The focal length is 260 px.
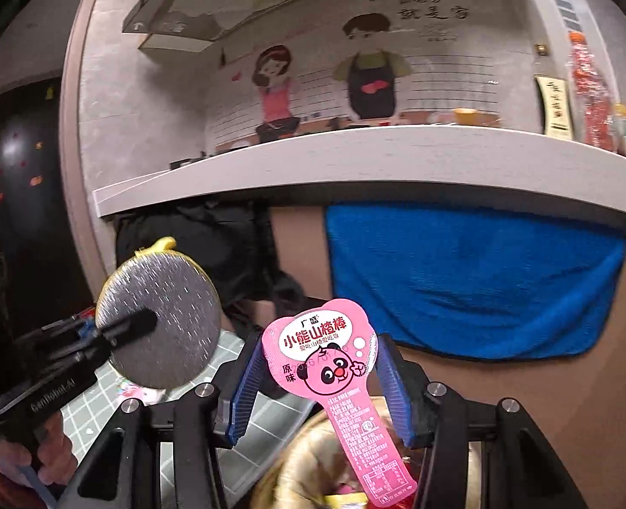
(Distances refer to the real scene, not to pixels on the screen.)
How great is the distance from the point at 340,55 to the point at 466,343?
35.88 inches

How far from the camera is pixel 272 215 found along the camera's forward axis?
351 mm

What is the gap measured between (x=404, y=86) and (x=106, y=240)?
117.9 centimetres

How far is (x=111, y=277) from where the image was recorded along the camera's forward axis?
0.143 meters

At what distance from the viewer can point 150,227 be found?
52.6 cm

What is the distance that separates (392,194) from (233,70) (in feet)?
3.637

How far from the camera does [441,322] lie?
0.869ft

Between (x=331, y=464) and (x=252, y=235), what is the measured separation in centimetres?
31.9

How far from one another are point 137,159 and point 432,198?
1107 mm

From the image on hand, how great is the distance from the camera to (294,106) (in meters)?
0.871

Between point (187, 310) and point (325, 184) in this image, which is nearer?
point (187, 310)

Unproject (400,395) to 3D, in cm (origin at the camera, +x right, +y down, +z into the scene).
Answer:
(3.1, 4.9, 8.0)

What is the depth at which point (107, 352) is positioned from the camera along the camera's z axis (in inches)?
4.61

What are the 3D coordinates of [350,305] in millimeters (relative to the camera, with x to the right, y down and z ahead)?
(18, 24, 121)

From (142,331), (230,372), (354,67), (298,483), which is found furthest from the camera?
(354,67)

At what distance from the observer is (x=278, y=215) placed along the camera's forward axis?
345 millimetres

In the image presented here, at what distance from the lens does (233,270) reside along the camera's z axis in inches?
15.72

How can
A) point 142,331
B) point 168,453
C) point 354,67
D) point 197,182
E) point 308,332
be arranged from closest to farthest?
point 308,332
point 142,331
point 168,453
point 197,182
point 354,67

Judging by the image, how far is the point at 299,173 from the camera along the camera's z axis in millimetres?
281

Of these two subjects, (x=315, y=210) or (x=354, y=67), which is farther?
(x=354, y=67)

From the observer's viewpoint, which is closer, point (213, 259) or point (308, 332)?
point (308, 332)

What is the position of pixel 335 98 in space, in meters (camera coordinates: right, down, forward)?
(0.073, -0.535, 0.785)

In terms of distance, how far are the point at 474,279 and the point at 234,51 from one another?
1.262 m
